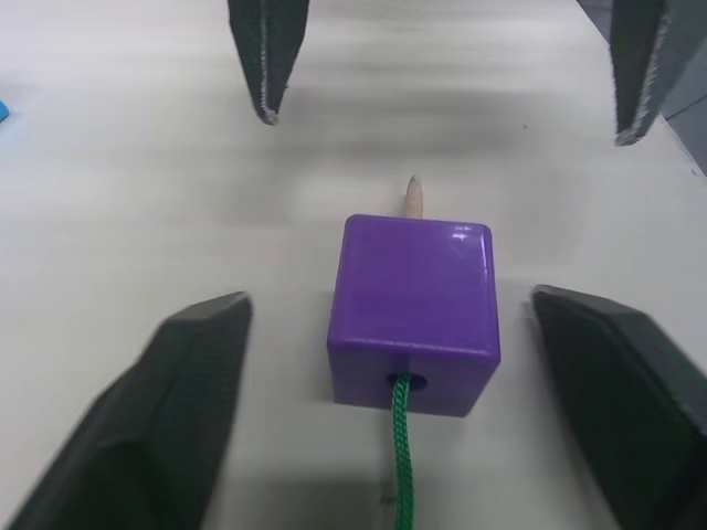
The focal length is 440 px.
How far away from the viewer does the surface at x=476, y=207 sit?
Approx. 125 millimeters.

How far does the surface at x=331, y=434 lie from the point of view of this shot?
Approx. 87 millimeters.

Which is closer to the camera if you compare the surface at x=420, y=203 and the surface at x=308, y=406?
The surface at x=308, y=406.

The surface at x=537, y=224 is how far from the camera?
Approx. 121 millimeters.

From where this photo was taken, how far away is the surface at x=567, y=324?
Approx. 86 millimeters.

Give me the range from the camera to the surface at x=13, y=413.
Approx. 89 millimeters.

